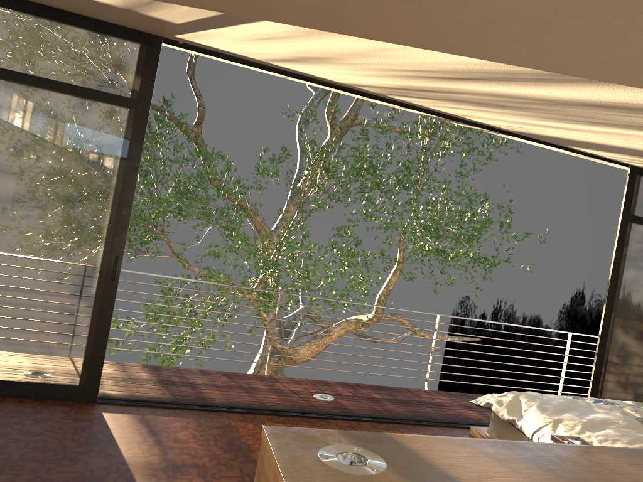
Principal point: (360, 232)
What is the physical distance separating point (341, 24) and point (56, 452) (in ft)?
8.62

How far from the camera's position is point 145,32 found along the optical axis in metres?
3.68

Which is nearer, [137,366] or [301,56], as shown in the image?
[301,56]

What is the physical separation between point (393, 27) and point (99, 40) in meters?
2.46

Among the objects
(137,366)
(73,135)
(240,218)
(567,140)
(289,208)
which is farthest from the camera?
(289,208)

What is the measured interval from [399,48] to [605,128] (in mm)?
1513

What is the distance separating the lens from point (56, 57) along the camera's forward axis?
353cm

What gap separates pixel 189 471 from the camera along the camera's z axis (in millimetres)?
3001

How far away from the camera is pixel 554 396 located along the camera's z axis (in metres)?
3.70

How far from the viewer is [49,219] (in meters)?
3.57

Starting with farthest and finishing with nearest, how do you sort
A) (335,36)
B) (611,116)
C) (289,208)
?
(289,208), (611,116), (335,36)

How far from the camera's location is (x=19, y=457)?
2.83 m

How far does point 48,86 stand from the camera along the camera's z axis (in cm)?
352

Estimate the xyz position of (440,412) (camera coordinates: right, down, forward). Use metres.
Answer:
(0.70, 1.59, 4.89)

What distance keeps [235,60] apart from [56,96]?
3.87 feet

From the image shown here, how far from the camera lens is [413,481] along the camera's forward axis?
3.52 ft

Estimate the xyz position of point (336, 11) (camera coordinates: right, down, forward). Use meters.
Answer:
(-0.08, -0.81, 2.02)

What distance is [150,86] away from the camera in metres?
3.71

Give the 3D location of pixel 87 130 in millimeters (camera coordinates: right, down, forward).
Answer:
(-1774, -667, 3611)

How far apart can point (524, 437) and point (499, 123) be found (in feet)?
7.23

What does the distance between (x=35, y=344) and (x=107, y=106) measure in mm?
1614

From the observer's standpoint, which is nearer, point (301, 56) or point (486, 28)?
point (486, 28)

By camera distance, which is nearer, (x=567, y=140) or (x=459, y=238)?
(x=567, y=140)
